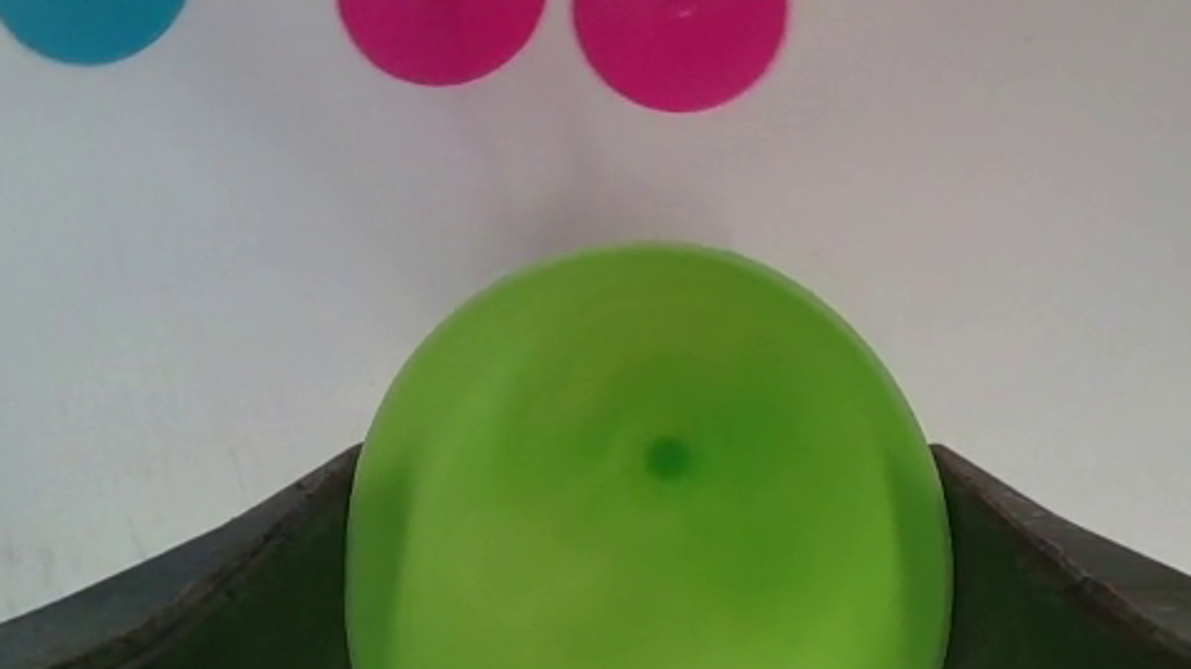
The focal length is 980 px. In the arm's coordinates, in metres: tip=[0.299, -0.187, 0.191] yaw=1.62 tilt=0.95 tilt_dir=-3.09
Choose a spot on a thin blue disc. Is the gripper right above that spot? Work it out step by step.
Thin blue disc: pixel (96, 3)
Spot straight below the gripper: (647, 469)
Gap right in the image ~ -0.198 m
Gap up in the image ~ 0.156 m
Image right, in the arm's axes = (cos(yaw), sin(yaw)) = (cos(1.62), sin(1.62)) = (-0.049, 0.999)
Image up, in the arm's axes = (-sin(yaw), cos(yaw)) = (-0.999, -0.049)
Move = gap right * image right + gap up * image up = -0.198 * (-0.049, 0.999) + 0.156 * (-0.999, -0.049) = (-0.146, -0.205) m
Target = tip + move = (0.299, -0.187) + (-0.146, -0.205) = (0.153, -0.392) m
Length of the move = sqrt((-0.146)**2 + (-0.205)**2) = 0.252 m
Lined up (within 0.02 m)? 0.252 >= 0.02, so no
